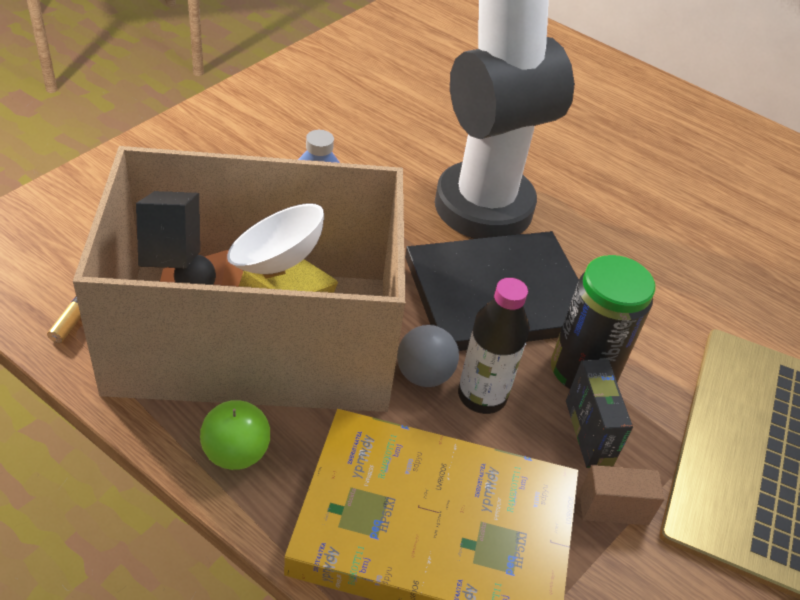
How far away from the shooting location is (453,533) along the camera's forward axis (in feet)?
2.666

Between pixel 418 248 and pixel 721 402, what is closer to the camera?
pixel 721 402

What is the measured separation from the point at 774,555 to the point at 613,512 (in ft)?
0.523

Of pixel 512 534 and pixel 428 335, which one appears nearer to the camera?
pixel 512 534

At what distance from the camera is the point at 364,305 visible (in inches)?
32.35

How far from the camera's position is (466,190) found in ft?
3.734

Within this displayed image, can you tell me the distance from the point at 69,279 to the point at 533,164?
0.646m

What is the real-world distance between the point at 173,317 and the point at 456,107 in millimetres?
444

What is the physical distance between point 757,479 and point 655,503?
0.143 m

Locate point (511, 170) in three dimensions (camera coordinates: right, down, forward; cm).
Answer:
(13.8, -16.0, 109.8)

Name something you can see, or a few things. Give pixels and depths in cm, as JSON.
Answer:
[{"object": "bottle", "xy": [495, 349], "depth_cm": 87.8}, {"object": "ball", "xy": [428, 356], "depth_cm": 92.4}]

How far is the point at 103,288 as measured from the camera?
80.2 centimetres

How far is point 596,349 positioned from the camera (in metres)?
0.926

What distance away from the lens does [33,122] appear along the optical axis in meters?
2.196

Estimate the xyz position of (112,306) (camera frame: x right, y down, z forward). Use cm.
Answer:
(-26.6, 0.6, 82.0)

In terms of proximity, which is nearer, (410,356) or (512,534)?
(512,534)

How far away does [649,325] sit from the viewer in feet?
3.517

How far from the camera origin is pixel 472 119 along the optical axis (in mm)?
1044
